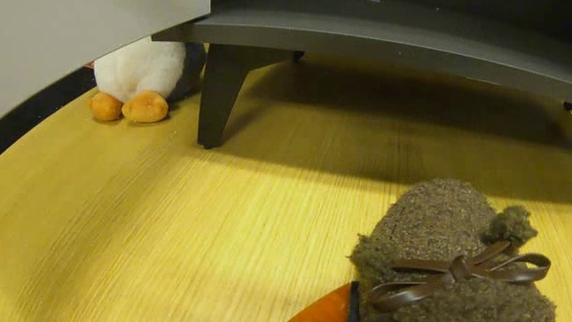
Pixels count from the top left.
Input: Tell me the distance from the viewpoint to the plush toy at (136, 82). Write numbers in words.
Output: thirty centimetres
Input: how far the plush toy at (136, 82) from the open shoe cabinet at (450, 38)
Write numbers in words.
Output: thirty centimetres
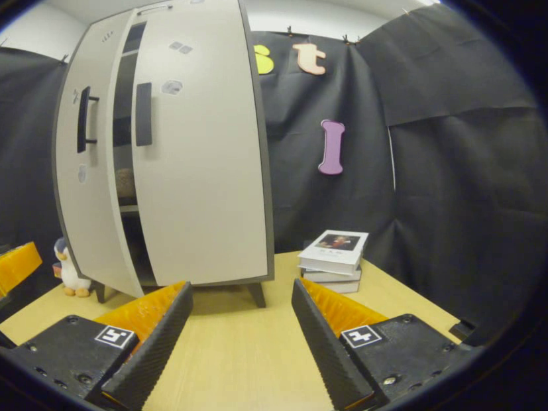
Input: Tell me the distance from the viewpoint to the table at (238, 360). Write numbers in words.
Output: thirty-nine centimetres
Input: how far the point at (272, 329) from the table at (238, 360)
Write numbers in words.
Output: sixteen centimetres
